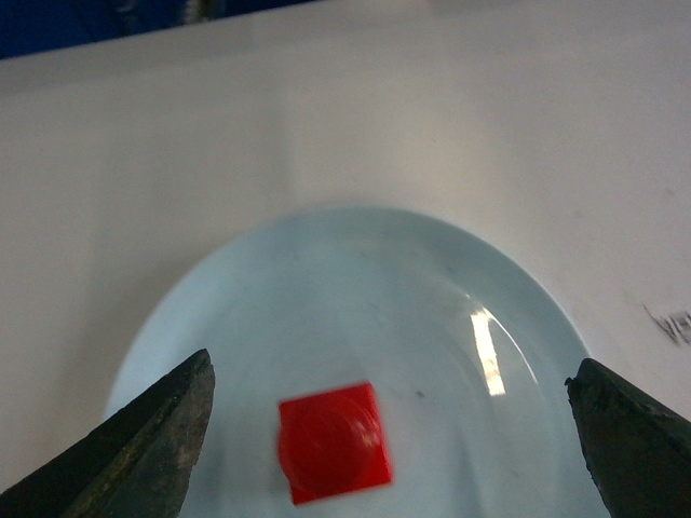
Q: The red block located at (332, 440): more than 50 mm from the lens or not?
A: yes
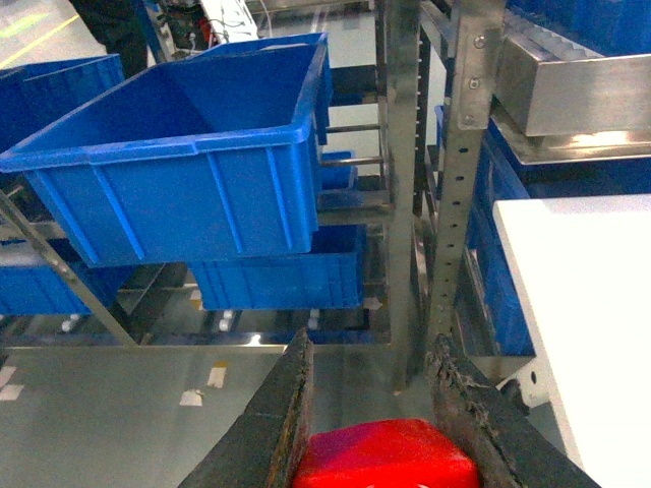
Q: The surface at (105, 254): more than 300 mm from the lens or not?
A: yes
